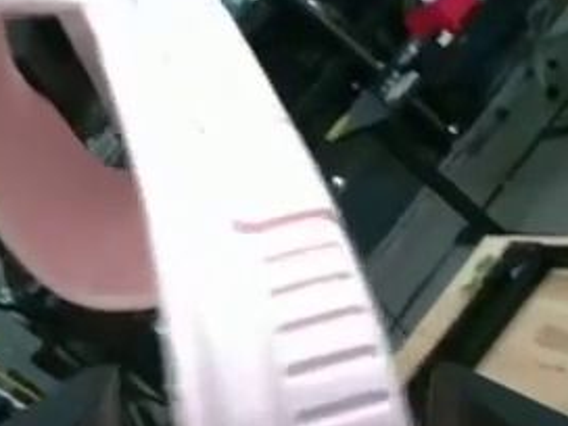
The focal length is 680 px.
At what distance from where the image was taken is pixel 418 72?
8.528 feet

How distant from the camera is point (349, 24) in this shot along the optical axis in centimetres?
399.7

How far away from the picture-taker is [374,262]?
13.748 ft

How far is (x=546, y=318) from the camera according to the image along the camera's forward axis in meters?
0.74

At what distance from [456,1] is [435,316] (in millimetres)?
2008

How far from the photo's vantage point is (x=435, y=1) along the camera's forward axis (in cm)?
266.6

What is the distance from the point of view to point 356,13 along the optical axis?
13.134 ft

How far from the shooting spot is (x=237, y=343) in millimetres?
82

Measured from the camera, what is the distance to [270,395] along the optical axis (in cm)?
8.0

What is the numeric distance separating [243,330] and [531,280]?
77.4 cm

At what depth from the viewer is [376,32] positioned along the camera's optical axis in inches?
157.24

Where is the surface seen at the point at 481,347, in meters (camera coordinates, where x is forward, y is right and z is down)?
(0.785, 0.222, 0.155)

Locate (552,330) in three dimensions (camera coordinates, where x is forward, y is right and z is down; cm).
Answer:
(71.2, 27.2, 12.2)

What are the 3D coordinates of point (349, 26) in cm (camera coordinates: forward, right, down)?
(399.5, 35.5, -104.5)

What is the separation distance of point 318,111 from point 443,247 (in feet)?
3.55

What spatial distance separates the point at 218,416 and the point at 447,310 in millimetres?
868
